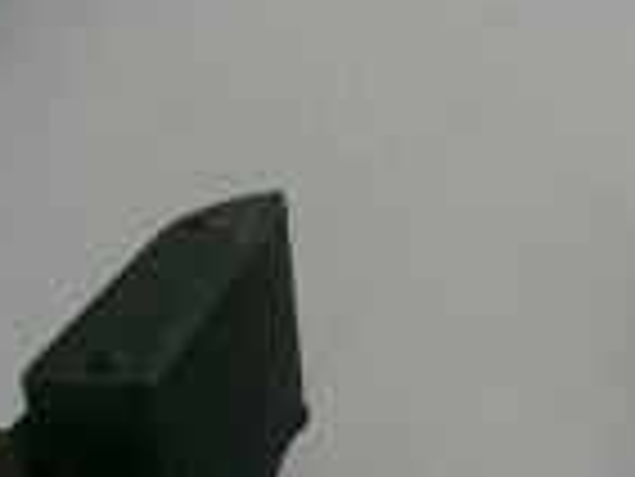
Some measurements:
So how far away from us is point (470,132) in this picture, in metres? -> about 0.213 m
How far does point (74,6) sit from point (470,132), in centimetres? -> about 15.0 cm
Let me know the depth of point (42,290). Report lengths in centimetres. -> about 24.5 cm
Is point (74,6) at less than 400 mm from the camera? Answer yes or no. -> yes
